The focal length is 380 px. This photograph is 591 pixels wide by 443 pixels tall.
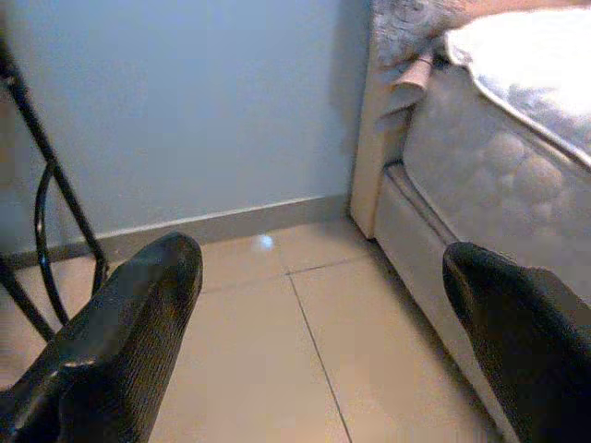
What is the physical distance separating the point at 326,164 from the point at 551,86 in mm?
582

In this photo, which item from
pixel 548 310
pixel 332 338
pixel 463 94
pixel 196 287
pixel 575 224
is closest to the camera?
pixel 548 310

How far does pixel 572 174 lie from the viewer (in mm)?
447

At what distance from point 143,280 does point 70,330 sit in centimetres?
1.5

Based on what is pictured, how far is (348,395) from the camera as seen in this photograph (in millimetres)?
742

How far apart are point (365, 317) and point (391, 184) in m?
0.309

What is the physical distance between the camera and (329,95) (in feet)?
2.935

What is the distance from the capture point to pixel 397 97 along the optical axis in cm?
73.2

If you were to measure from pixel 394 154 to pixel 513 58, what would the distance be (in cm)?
33.7

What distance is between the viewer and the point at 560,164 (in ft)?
1.505

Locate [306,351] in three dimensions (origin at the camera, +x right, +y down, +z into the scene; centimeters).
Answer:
(2.2, 28.5, 80.2)

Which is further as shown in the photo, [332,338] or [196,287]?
[332,338]

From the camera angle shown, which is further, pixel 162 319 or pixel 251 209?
pixel 251 209

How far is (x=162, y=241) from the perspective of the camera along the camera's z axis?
91 mm

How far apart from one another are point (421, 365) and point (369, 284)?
212mm

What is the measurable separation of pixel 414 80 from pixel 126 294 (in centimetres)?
71.5

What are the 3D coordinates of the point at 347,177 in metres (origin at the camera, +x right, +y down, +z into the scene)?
(0.146, -0.113, 1.058)

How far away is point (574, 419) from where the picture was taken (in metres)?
0.062

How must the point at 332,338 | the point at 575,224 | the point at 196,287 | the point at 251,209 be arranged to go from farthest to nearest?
the point at 251,209, the point at 332,338, the point at 575,224, the point at 196,287

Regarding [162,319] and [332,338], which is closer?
[162,319]

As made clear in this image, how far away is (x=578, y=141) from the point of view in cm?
44.2

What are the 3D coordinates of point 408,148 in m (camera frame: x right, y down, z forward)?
(0.237, -0.147, 0.790)

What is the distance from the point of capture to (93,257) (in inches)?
38.90
